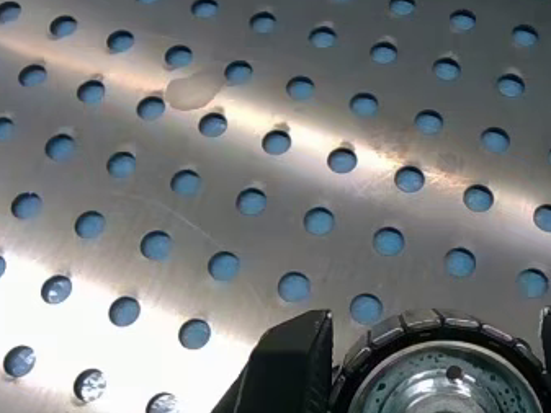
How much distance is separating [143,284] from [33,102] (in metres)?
0.06

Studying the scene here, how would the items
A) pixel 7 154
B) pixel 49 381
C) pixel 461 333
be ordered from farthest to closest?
pixel 7 154 → pixel 49 381 → pixel 461 333

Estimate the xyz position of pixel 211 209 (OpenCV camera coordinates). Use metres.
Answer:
(-0.015, 0.001, 0.163)

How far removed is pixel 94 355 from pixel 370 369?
3.07 inches

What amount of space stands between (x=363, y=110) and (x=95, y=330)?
0.09m

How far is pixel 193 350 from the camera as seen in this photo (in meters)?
0.15

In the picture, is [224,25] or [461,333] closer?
[461,333]

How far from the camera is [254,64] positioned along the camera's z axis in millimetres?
183

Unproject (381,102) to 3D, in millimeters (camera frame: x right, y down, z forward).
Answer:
(29, -28, 174)

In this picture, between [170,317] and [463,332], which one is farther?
[170,317]

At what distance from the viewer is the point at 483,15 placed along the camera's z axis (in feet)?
0.61

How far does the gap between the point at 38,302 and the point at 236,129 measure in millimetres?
64

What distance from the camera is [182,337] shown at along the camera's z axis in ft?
0.49

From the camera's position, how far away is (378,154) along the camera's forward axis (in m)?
0.17

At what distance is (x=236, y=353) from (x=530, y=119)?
9.8cm

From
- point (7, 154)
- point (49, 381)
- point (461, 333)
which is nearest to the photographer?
point (461, 333)

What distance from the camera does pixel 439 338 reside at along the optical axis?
0.298 ft

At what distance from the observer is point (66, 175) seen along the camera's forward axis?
170mm

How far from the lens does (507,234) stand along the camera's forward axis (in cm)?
15.4

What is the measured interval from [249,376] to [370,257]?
0.08 metres

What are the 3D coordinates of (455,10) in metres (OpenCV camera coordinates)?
(0.052, -0.057, 0.187)

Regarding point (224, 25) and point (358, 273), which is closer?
point (358, 273)

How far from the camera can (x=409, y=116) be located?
0.17 meters
